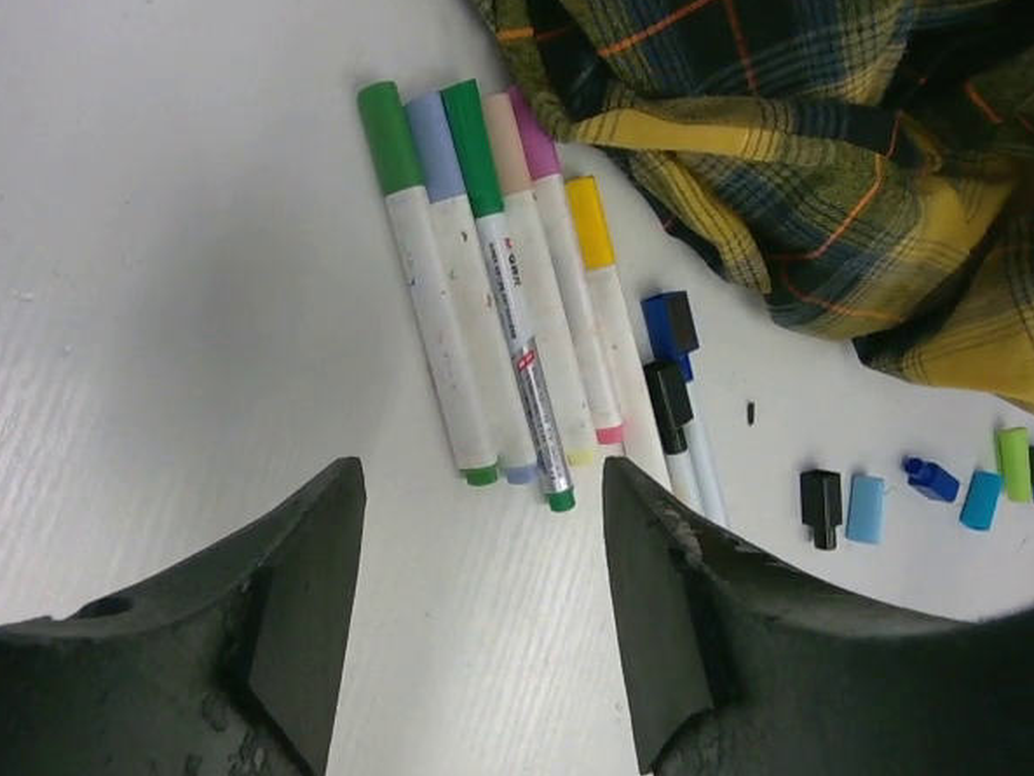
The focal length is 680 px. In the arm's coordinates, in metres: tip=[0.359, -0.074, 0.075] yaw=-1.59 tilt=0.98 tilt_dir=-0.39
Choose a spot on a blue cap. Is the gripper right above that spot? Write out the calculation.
Blue cap: at (433, 136)
Where the gripper would land: (384, 450)
Offset right in the image ~ 0.011 m
Offset up in the image ~ 0.092 m
Image right, in the arm's axes = (cos(yaw), sin(yaw)) = (cos(-1.59), sin(-1.59)) = (-0.019, -1.000)
Image up, in the arm's axes = (-sin(yaw), cos(yaw)) = (1.000, -0.019)
Move = offset right * image right + offset up * image up = 0.011 * (-0.019, -1.000) + 0.092 * (1.000, -0.019) = (0.092, -0.013) m
Target = tip + move = (0.359, -0.074) + (0.092, -0.013) = (0.451, -0.087) m
Length of the move = sqrt(0.092**2 + (-0.013)**2) = 0.093 m
Lined up (within 0.02 m)? 0.093 >= 0.02, so no
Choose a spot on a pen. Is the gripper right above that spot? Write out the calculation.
Pen: at (398, 168)
Where the gripper would land: (384, 450)
Offset right in the image ~ 0.000 m
Offset up in the image ~ 0.082 m
Image right, in the arm's axes = (cos(yaw), sin(yaw)) = (cos(-1.59), sin(-1.59)) = (-0.019, -1.000)
Image up, in the arm's axes = (-sin(yaw), cos(yaw)) = (1.000, -0.019)
Move = offset right * image right + offset up * image up = 0.000 * (-0.019, -1.000) + 0.082 * (1.000, -0.019) = (0.082, -0.002) m
Target = tip + move = (0.359, -0.074) + (0.082, -0.002) = (0.441, -0.076) m
Length of the move = sqrt(0.082**2 + (-0.002)**2) = 0.082 m
Lined up (within 0.02 m)? 0.082 >= 0.02, so no
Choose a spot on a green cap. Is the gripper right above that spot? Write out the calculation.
Green cap: at (459, 98)
Where the gripper would land: (384, 450)
Offset right in the image ~ 0.018 m
Offset up in the image ~ 0.104 m
Image right, in the arm's axes = (cos(yaw), sin(yaw)) = (cos(-1.59), sin(-1.59)) = (-0.019, -1.000)
Image up, in the arm's axes = (-sin(yaw), cos(yaw)) = (1.000, -0.019)
Move = offset right * image right + offset up * image up = 0.018 * (-0.019, -1.000) + 0.104 * (1.000, -0.019) = (0.104, -0.020) m
Target = tip + move = (0.359, -0.074) + (0.104, -0.020) = (0.463, -0.094) m
Length of the move = sqrt(0.104**2 + (-0.020)**2) = 0.106 m
Lined up (within 0.02 m)? 0.106 >= 0.02, so no
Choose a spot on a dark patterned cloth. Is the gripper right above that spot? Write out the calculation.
Dark patterned cloth: at (823, 124)
Where the gripper would land: (384, 450)
Offset right in the image ~ 0.108 m
Offset up in the image ~ 0.093 m
Image right, in the arm's axes = (cos(yaw), sin(yaw)) = (cos(-1.59), sin(-1.59)) = (-0.019, -1.000)
Image up, in the arm's axes = (-sin(yaw), cos(yaw)) = (1.000, -0.019)
Move = offset right * image right + offset up * image up = 0.108 * (-0.019, -1.000) + 0.093 * (1.000, -0.019) = (0.091, -0.110) m
Target = tip + move = (0.359, -0.074) + (0.091, -0.110) = (0.450, -0.184) m
Length of the move = sqrt(0.091**2 + (-0.110)**2) = 0.143 m
Lined up (within 0.02 m)? 0.143 >= 0.02, so no
